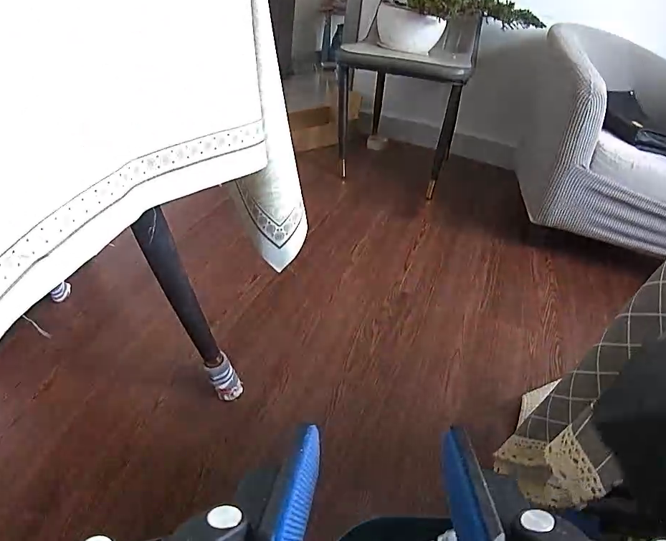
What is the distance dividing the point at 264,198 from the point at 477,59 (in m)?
1.338

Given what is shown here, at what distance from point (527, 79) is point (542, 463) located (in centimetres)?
141.7

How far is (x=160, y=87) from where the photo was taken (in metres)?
0.315

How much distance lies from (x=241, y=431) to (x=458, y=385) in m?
0.401

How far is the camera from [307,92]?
238.3cm

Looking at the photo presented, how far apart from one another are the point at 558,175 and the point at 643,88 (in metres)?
0.675

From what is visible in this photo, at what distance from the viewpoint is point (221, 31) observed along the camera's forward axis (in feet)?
1.112

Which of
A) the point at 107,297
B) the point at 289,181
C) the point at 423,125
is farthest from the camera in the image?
the point at 423,125

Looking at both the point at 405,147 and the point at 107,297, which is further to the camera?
the point at 405,147

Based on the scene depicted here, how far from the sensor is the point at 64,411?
67.3 cm

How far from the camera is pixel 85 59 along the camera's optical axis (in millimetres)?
243

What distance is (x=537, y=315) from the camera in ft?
3.097

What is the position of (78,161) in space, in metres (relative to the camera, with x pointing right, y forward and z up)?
(-0.180, 0.268, 0.081)

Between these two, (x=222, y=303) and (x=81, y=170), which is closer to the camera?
(x=81, y=170)

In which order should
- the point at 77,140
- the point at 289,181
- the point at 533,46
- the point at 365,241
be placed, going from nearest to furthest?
the point at 77,140 < the point at 289,181 < the point at 365,241 < the point at 533,46

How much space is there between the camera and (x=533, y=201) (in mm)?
1112

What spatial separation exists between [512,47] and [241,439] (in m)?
1.529

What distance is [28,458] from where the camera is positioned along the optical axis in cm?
58.4

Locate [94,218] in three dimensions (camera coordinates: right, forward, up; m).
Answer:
(-0.179, 0.295, 0.043)

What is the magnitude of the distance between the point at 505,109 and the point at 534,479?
4.605 ft

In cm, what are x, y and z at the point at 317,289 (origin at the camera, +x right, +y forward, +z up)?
(-3.5, 97.9, -4.2)

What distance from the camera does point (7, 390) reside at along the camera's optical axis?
27.27 inches
